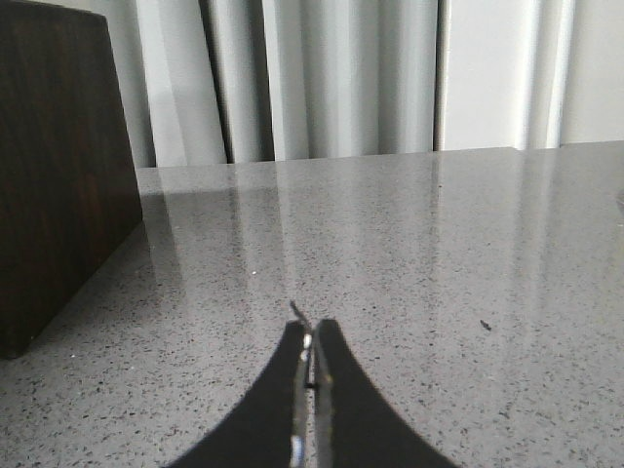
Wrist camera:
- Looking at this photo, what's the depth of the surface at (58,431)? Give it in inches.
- It's roughly 9.2 in from the lens.
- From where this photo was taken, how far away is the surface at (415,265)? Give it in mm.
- It's about 381 mm away.
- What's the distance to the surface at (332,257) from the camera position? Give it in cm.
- Around 40.5 cm.
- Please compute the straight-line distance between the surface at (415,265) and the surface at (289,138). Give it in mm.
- Best guess: 412 mm.
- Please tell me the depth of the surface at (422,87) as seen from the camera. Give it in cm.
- Around 72.1 cm.
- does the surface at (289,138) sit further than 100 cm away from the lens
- no
